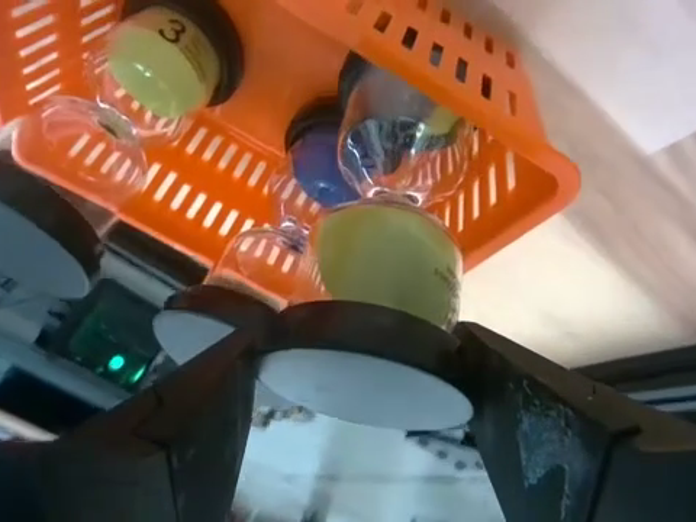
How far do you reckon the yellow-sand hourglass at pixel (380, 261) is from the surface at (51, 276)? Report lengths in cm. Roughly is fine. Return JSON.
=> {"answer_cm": 10}
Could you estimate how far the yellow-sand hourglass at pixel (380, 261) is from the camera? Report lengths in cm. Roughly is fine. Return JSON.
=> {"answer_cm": 10}
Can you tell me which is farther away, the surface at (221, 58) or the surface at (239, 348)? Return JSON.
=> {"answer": "surface at (221, 58)"}
